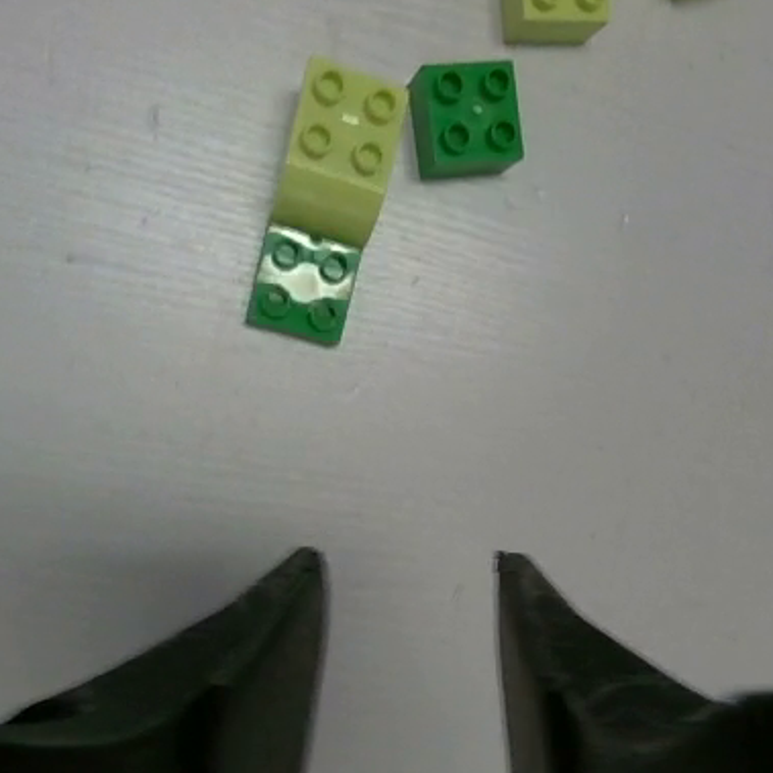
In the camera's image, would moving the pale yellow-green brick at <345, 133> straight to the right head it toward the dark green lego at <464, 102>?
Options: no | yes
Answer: yes
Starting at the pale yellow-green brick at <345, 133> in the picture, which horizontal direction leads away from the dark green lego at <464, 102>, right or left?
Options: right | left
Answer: left
